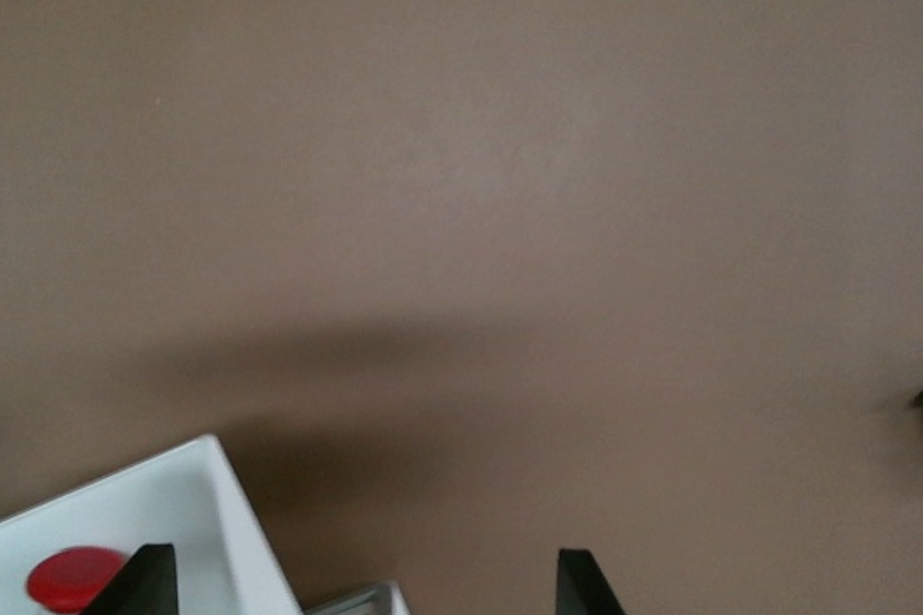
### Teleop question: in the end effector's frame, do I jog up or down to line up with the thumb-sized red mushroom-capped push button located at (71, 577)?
Down.

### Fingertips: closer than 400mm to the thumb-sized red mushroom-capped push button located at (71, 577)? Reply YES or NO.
YES.

